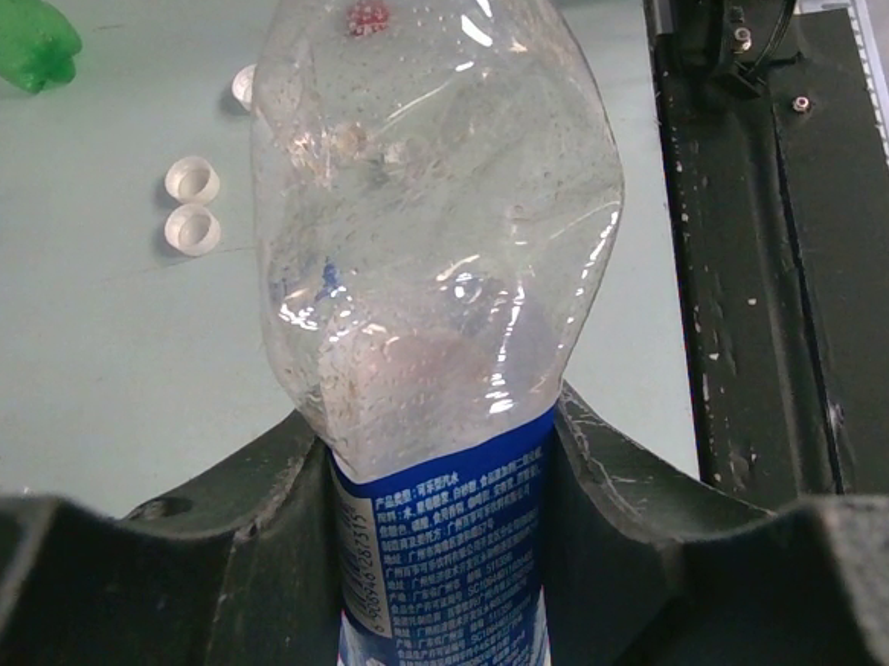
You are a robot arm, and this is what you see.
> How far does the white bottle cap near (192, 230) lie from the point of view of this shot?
41.5 centimetres
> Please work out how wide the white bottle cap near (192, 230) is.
3.5 centimetres
